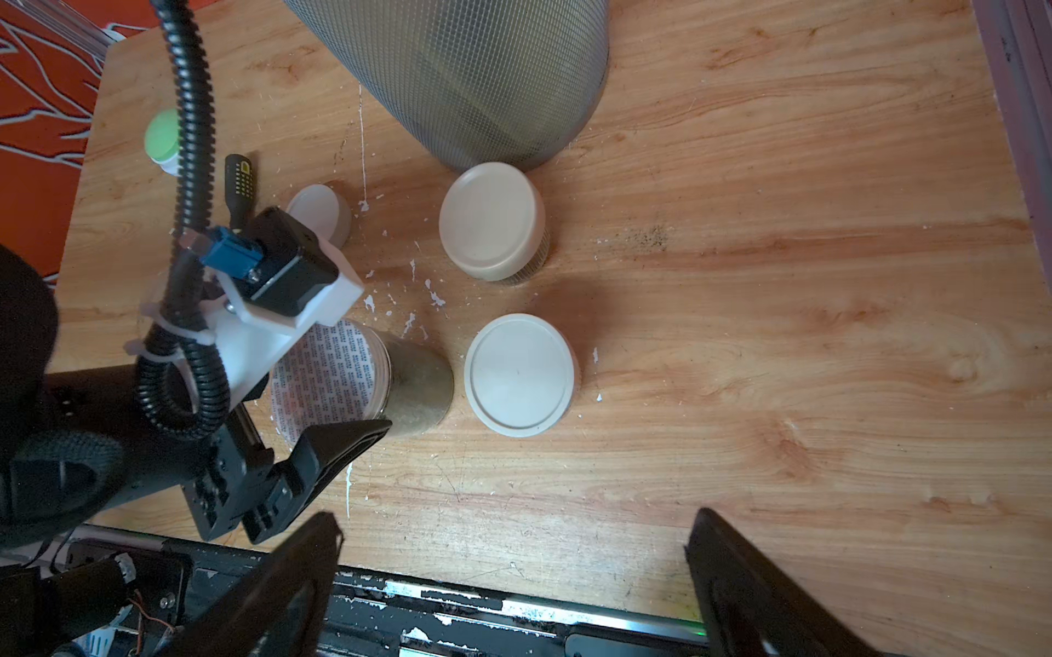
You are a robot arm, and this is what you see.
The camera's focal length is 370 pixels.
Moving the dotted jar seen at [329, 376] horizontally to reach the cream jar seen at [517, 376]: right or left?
Right.
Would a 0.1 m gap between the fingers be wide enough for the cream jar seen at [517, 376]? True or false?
True.
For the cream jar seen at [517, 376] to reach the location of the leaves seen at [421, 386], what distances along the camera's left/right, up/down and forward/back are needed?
Left 0.073 m / down 0.011 m / forward 0.025 m.
